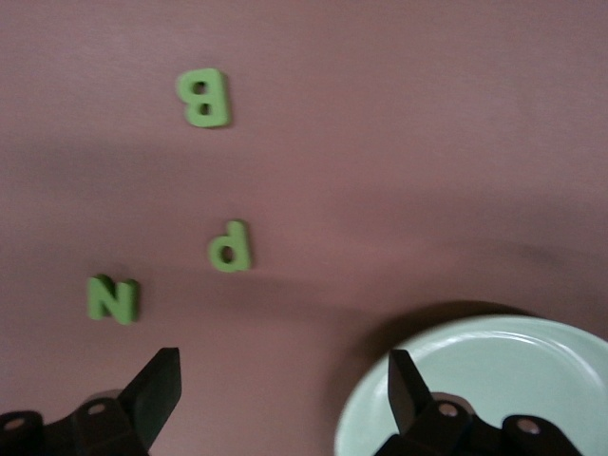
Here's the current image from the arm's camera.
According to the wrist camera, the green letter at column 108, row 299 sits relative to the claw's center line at one centimetre up.
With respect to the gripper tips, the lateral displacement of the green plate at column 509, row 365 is fourteen centimetres right.
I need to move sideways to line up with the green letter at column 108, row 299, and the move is twelve centimetres left.
